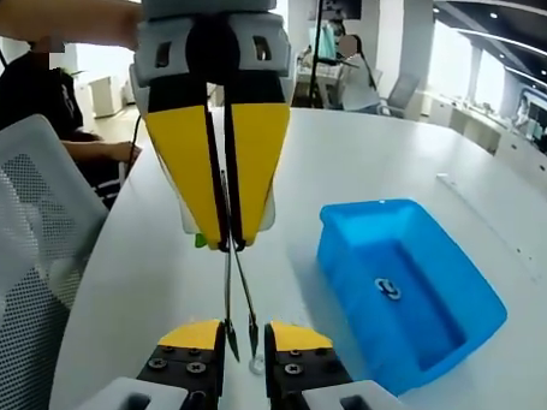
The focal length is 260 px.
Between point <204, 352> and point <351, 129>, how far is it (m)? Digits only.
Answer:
0.654
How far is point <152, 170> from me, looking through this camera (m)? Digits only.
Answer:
0.365
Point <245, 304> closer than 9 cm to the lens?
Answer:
No.
